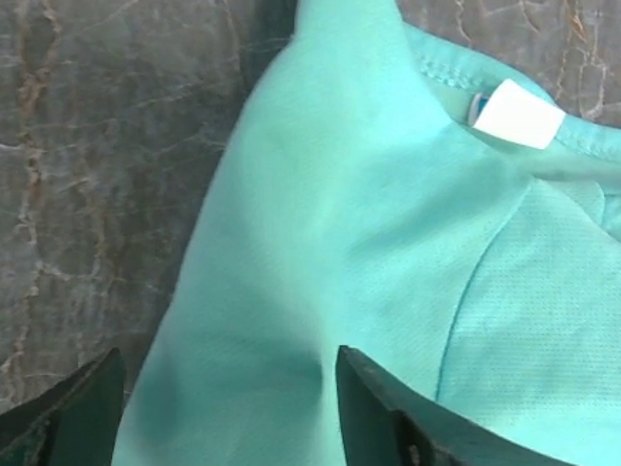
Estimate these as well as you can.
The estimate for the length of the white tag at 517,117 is 2.8 cm.
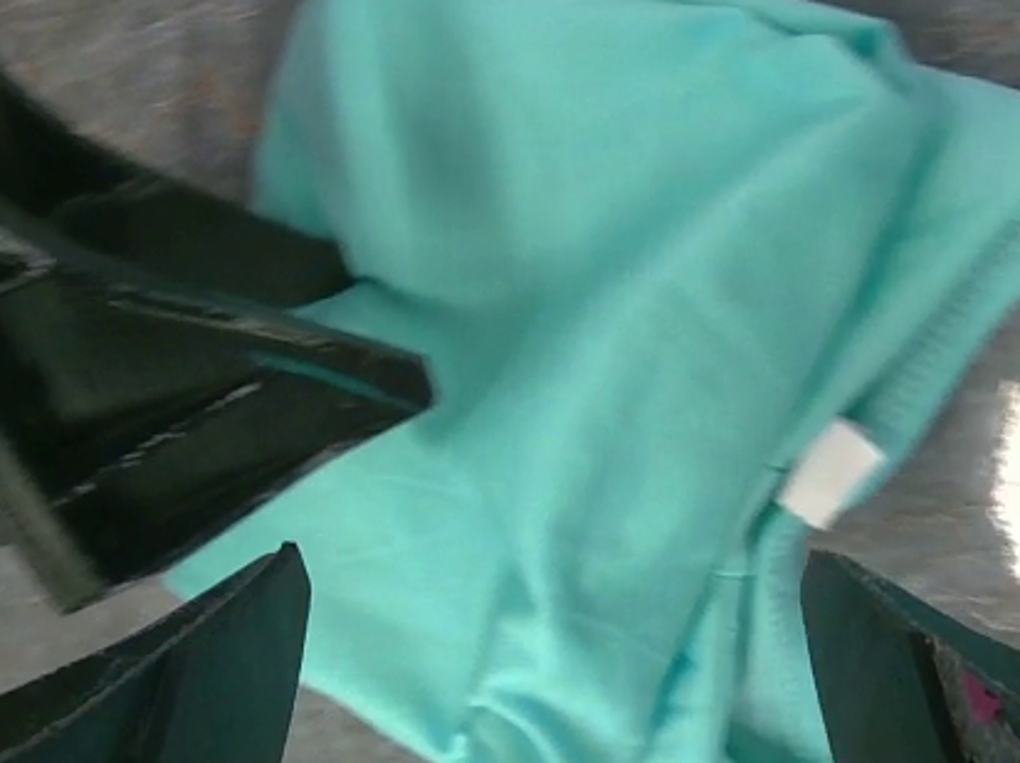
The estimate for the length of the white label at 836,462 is 2.6 cm.
